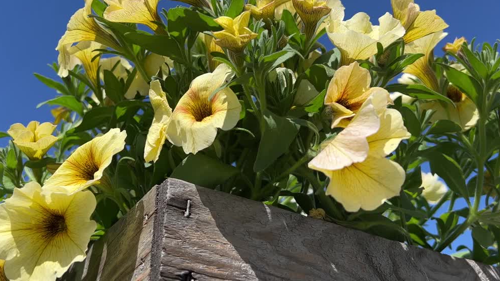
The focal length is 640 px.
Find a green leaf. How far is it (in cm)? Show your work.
Pixel: (203, 170)
Edges: (174, 169), (237, 172)
Size in the image = √((237 - 174)² + (172 - 169)²) = 63 px
Physical size ≈ 3.9 cm
Distance from the camera = focal length × physical size / size in the image = 640 × 3.9 / 63 = 39.6 cm
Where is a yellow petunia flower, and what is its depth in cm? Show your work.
Pixel: (364, 159)
Edges: (345, 209), (387, 109)
Size in the image = √((387 - 345)² + (209 - 109)²) = 108 px
Physical size ≈ 5.9 cm
Distance from the camera = focal length × physical size / size in the image = 640 × 5.9 / 108 = 35.0 cm
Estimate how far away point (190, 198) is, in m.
0.367
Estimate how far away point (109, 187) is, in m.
0.419
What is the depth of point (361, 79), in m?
0.373
